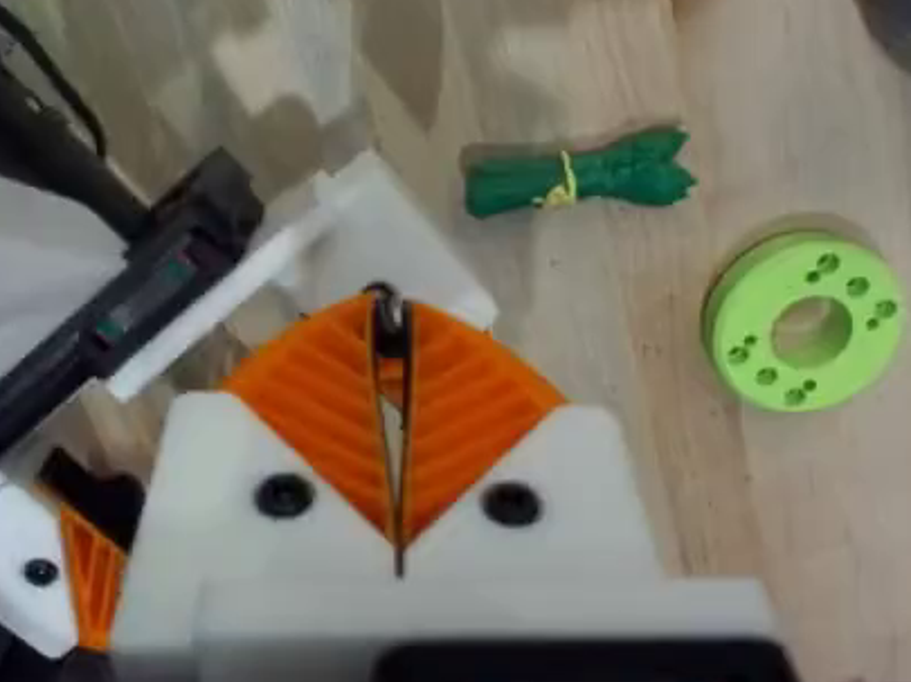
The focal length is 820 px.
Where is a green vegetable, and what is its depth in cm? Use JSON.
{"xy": [581, 176], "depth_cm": 35.9}
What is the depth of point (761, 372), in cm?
40.0
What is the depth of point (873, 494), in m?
0.440
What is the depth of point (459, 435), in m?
0.135
